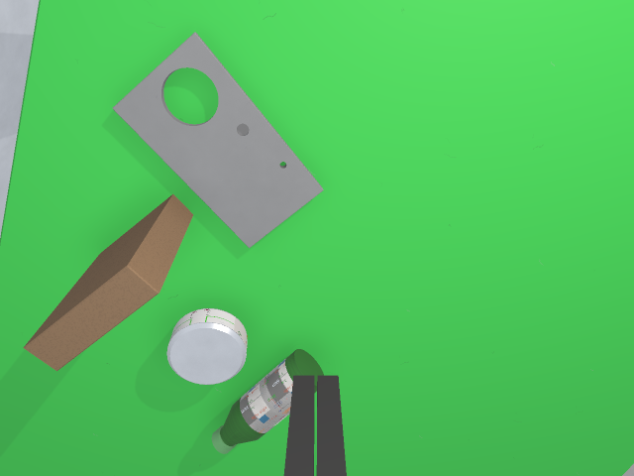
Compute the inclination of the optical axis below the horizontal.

65 deg

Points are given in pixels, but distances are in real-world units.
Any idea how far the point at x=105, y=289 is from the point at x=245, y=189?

0.169 m

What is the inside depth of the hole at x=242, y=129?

0.004 m

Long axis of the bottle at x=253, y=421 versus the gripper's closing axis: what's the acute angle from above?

44 deg

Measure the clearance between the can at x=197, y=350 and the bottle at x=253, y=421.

0.034 m

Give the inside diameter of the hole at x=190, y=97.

0.049 m

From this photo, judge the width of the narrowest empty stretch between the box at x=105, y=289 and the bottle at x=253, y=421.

0.192 m

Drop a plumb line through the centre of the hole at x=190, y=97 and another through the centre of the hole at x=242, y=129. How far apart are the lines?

0.053 m

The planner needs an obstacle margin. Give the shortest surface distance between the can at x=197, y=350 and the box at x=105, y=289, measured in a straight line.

0.081 m

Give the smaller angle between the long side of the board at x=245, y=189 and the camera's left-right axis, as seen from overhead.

52 deg

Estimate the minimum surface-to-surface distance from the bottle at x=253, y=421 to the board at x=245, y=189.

0.139 m

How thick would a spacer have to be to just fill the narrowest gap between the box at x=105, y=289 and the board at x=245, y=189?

0.020 m

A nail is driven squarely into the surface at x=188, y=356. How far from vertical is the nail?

0 deg

